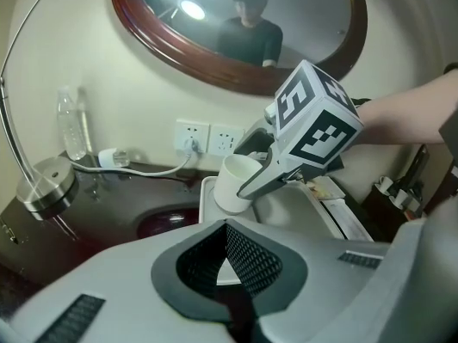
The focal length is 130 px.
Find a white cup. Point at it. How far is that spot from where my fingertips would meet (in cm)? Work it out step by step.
Where the fingertips would meet: at (234, 212), depth ≈ 11.0 cm
White cup: at (238, 168), depth ≈ 25.4 cm
Ahead = object depth - fingertip depth = 25.4 - 11.0 = 14.4 cm
Right of the fingertips ≈ 1.9 cm
Down from the fingertips ≈ -2.2 cm
Straight-line distance = sqrt(ahead^2 + right^2 + down^2) = sqrt(14.4^2 + 1.9^2 + (-2.2)^2) = 14.7 cm
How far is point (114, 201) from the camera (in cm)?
22.4
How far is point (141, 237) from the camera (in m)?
0.181
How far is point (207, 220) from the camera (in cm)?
22.4
